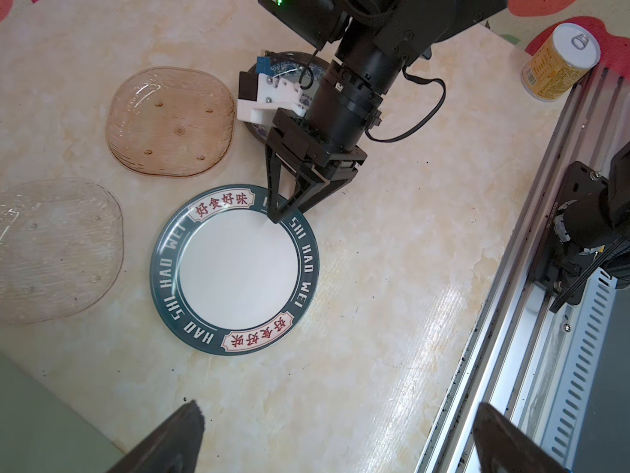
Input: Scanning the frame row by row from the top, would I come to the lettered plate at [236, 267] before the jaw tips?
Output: yes
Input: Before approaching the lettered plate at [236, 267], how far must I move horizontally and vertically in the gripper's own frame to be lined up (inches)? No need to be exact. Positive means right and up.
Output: -4, -3
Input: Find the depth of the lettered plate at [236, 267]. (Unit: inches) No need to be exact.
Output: 13
